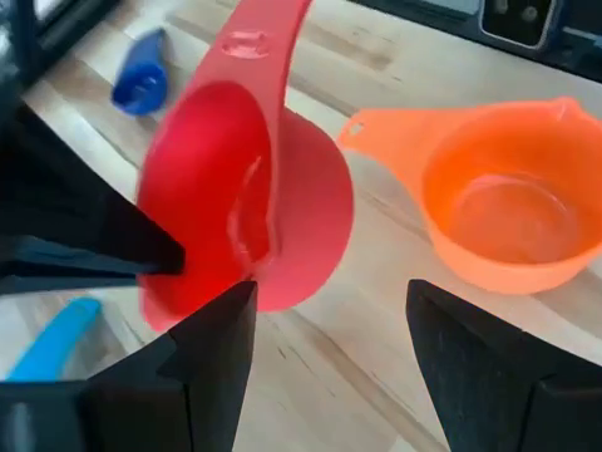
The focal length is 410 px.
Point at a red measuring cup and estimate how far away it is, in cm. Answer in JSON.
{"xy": [247, 182], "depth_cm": 16.3}
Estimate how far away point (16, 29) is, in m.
0.44
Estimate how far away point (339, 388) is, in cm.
21.4
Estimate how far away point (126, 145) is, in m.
0.36
